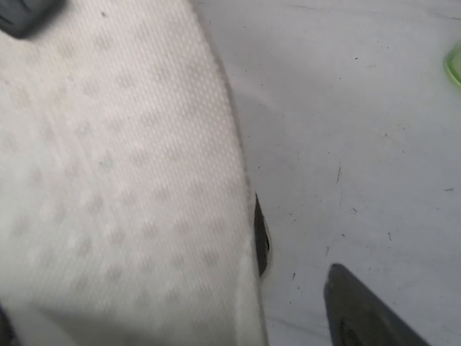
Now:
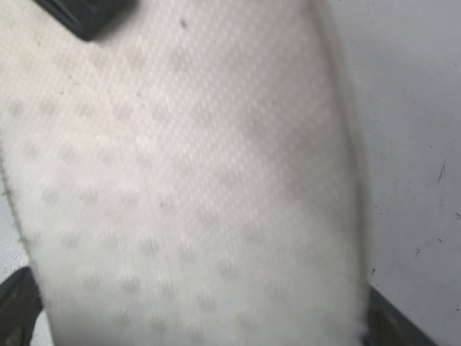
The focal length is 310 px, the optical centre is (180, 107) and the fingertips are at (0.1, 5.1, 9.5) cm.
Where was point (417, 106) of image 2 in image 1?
[315, 118]
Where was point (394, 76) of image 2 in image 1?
[294, 92]
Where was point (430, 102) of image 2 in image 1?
[324, 113]
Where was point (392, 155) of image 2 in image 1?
[299, 164]
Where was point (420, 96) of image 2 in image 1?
[316, 108]
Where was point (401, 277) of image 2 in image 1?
[317, 275]
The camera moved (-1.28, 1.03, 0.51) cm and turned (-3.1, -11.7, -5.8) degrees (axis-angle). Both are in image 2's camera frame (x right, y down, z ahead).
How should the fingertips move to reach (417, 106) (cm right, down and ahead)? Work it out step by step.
Match in image 1: (315, 118)
Lens distortion: small
Without the rotation = (315, 118) rotated by (3.1, 11.7, 5.8) degrees = (397, 120)
Parallax in x = 397 - 417 = -20 px
Pixels from centre = 397 - 180 = 217 px
Depth = (focal length * move right - pixels from centre * move ahead) / parallax = (310 * (-1.28) - 217 * 0.51) / (-20) = (-396.8 - 110.67) / (-20) = -507.47 / (-20) = 25.4 cm
Right of the camera ≈ 19.6 cm
Down from the camera ≈ -0.1 cm
From the fingertips = (right, down, depth) - fingertips = (19.6, -0.1, 25.4) - (0.1, 5.1, 9.5) = (19.5, -5.2, 15.9) cm
Is that point where the fingertips would close? no
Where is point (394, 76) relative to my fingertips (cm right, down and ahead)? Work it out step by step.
Match in image 1: (294, 92)
Lens distortion: small
Without the rotation = (294, 92) rotated by (3.1, 11.7, 5.8) degrees = (375, 89)
Parallax in x = 375 - 394 = -19 px
Pixels from centre = 375 - 180 = 195 px
Depth = (focal length * move right - pixels from centre * move ahead) / parallax = (310 * (-1.28) - 195 * 0.51) / (-19) = (-396.8 - 99.45) / (-19) = -496.25 / (-19) = 26.1 cm
Right of the camera = (x - centre x) * depth / focal length = (394 - 180) * 26.1 / 310 = 18.0 cm
Down from the camera = (y - centre y) * depth / focal length = (76 - 107) * 26.1 / 310 = -2.6 cm
From the fingertips = (right, down, depth) - fingertips = (18.0, -2.6, 26.1) - (0.1, 5.1, 9.5) = (17.9, -7.7, 16.6) cm
Is that point where the fingertips would close? no
